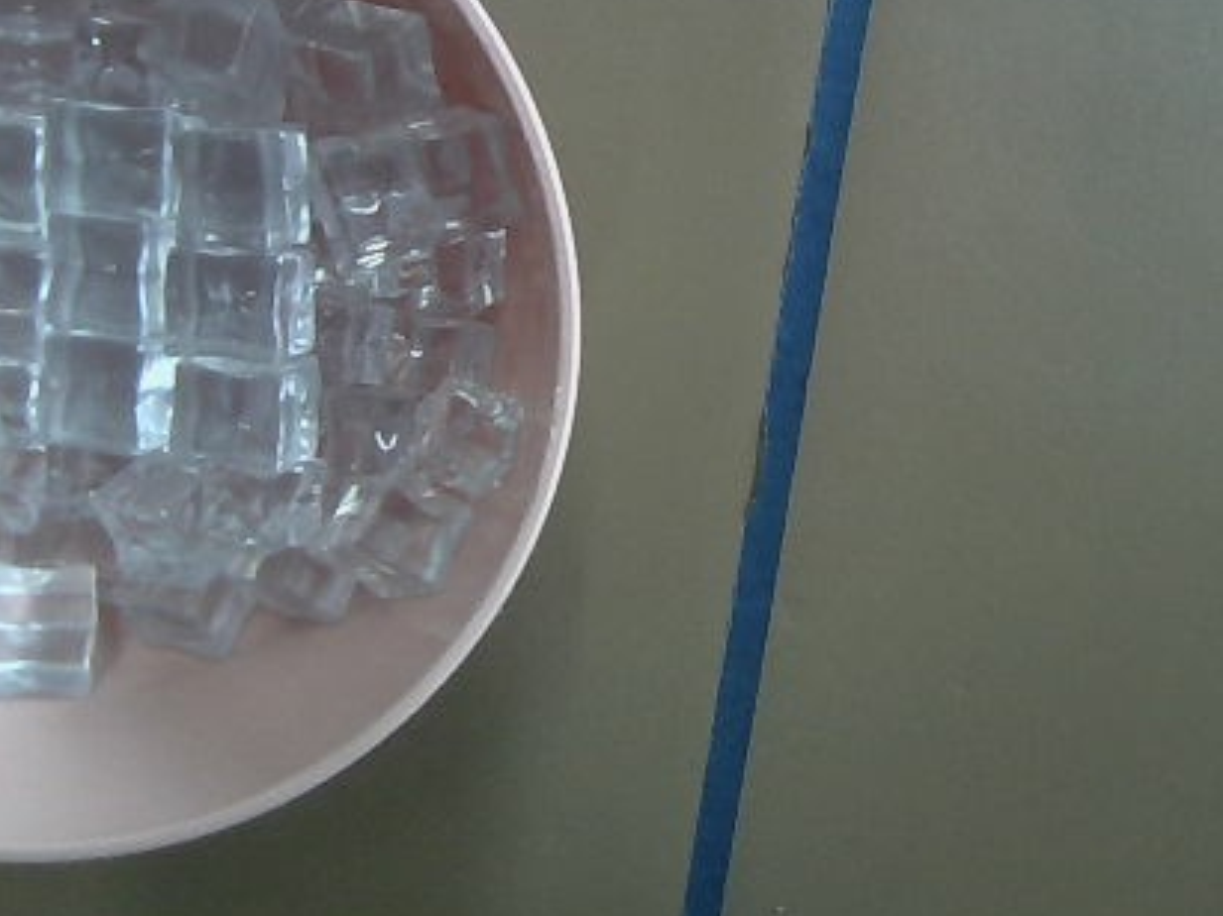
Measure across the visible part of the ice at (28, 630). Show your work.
Real size ~ 2.7 cm
Opposite edges: (28, 566), (28, 694)
Apparent size = 694 - 566 = 128 px
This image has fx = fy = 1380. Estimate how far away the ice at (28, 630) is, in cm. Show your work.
Depth = focal length * real size / apparent size = 1380 * 2.7 / 128 = 29.1 cm
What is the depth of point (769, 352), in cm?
34.3
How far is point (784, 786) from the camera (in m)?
0.356
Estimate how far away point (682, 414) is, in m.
0.344
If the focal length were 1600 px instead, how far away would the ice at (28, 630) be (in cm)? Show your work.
Depth = focal length * real size / apparent size = 1600 * 2.7 / 128 = 33.8 cm
